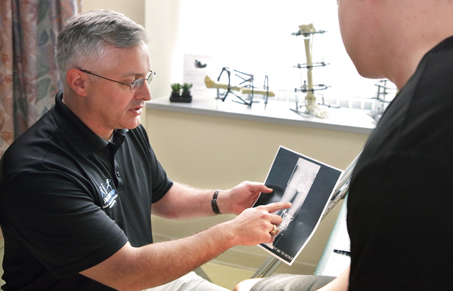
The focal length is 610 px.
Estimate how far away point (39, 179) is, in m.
1.230
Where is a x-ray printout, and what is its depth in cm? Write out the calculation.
Location: (303, 200)
Endpoints: (286, 262), (305, 156)
Span in pixels = sqrt((305 - 286)^2 + (262 - 156)^2) = 108 px
Actual span ≈ 24.9 cm
Distance from the camera = focal length * actual span / span in pixels = 610 * 24.9 / 108 = 140.6 cm
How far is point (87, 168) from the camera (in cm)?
132.9
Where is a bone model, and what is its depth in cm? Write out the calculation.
Location: (309, 76)
Endpoints: (305, 24), (316, 116)
Span in pixels = sqrt((316 - 305)^2 + (116 - 24)^2) = 93 px
Actual span ≈ 31.8 cm
Distance from the camera = focal length * actual span / span in pixels = 610 * 31.8 / 93 = 208.6 cm
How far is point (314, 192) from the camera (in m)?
1.395
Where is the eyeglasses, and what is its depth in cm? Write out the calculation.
Location: (132, 84)
Endpoints: (79, 69), (150, 82)
Span in pixels = sqrt((150 - 79)^2 + (82 - 69)^2) = 72 px
Actual span ≈ 16.8 cm
Distance from the camera = focal length * actual span / span in pixels = 610 * 16.8 / 72 = 142.3 cm
